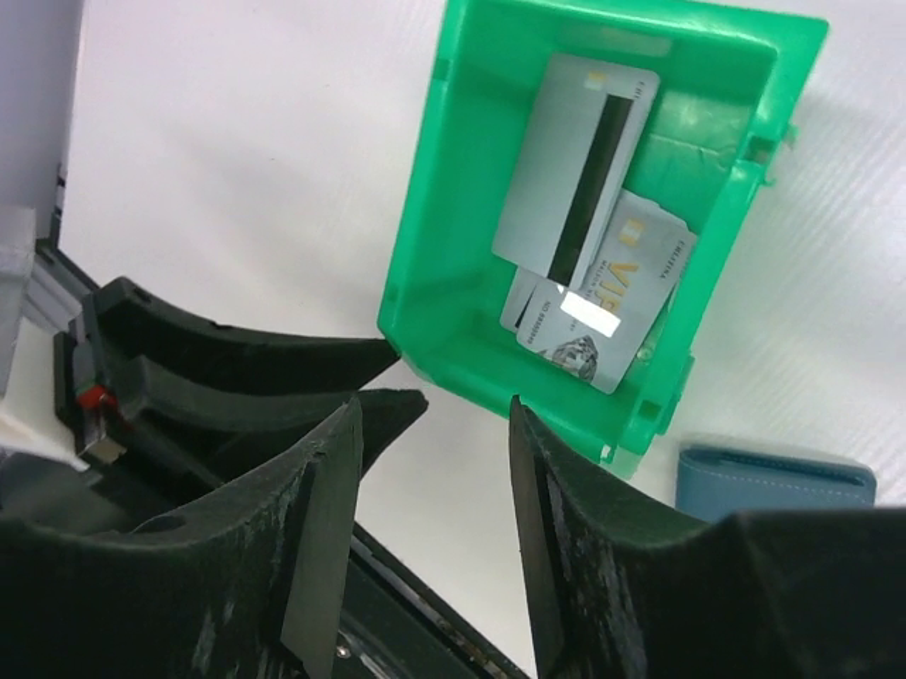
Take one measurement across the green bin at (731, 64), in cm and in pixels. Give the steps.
True span ~ 11.7 cm
Edges: (421, 134), (730, 250)
Apparent span = sqrt((730 - 421)**2 + (250 - 134)**2) = 330 px
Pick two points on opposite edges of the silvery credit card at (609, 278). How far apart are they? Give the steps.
True span ~ 8.8 cm
Edges: (559, 365), (652, 204)
Apparent span = sqrt((652 - 559)**2 + (365 - 204)**2) = 186 px
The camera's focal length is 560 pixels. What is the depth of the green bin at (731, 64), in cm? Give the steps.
Depth = focal length * true span / apparent span = 560 * 11.7 / 330 = 19.9 cm
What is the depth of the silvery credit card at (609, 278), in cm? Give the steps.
Depth = focal length * true span / apparent span = 560 * 8.8 / 186 = 26.5 cm
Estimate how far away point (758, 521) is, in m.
0.034
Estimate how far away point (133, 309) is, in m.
0.198
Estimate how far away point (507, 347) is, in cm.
29.5
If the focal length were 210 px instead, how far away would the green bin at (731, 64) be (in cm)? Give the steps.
Depth = focal length * true span / apparent span = 210 * 11.7 / 330 = 7.4 cm
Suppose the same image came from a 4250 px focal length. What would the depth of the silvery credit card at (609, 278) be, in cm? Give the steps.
Depth = focal length * true span / apparent span = 4250 * 8.8 / 186 = 201.1 cm
